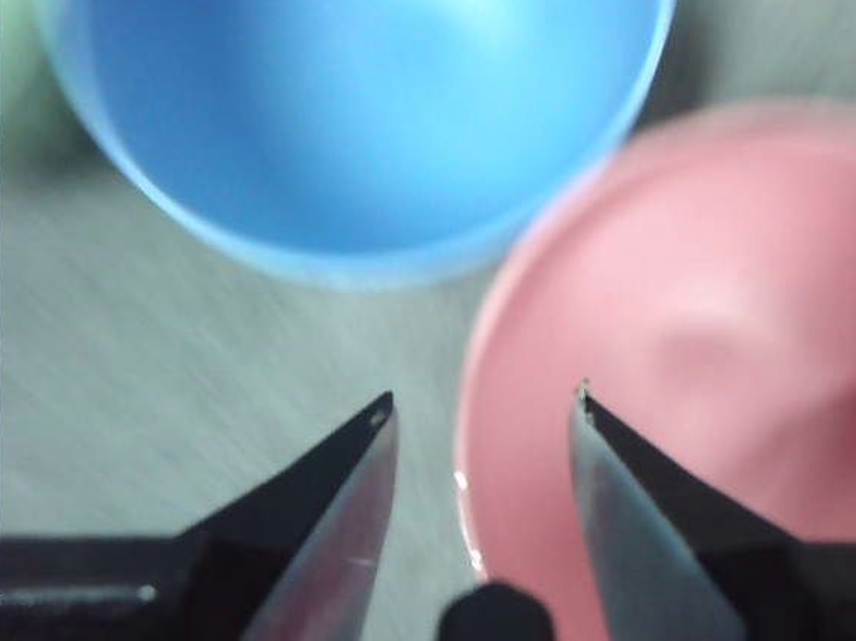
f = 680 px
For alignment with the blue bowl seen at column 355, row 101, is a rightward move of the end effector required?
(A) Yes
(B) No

B

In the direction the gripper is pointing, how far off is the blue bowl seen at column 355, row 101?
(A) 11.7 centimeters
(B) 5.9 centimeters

A

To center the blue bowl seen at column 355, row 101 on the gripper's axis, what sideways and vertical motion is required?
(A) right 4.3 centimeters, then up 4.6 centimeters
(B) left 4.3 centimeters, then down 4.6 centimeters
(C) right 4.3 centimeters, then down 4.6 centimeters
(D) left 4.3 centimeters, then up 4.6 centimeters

D

